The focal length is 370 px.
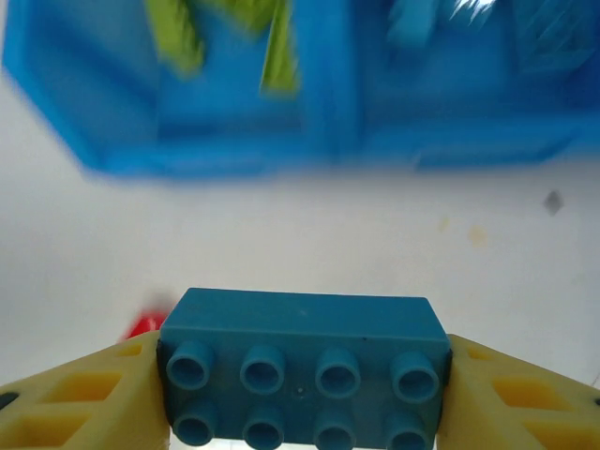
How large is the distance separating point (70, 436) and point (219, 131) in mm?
236

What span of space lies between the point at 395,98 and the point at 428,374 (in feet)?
0.679

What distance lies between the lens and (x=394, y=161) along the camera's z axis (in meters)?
0.208

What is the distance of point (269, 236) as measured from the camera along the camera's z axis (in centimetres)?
25.3

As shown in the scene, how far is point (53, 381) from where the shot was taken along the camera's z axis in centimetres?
6.9

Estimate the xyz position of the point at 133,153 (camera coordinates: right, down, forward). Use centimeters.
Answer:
(-9.8, -4.3, 21.8)

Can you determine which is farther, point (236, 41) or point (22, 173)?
point (22, 173)

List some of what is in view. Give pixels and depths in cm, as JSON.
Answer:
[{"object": "blue lego", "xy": [305, 366], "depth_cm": 8.0}, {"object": "tray", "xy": [328, 122], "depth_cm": 17.7}]

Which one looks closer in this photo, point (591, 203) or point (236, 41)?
point (591, 203)

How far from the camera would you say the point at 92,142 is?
20.9 cm

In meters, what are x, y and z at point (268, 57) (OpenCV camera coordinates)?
(-0.020, -0.115, 0.251)

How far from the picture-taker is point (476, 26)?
238 mm

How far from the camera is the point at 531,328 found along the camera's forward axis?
0.705ft

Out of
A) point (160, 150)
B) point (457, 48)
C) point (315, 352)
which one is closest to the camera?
point (315, 352)

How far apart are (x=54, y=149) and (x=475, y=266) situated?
0.328 metres

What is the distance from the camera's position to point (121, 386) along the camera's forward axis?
6.6 cm

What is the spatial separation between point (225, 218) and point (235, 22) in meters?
0.142

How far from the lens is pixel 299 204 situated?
251mm
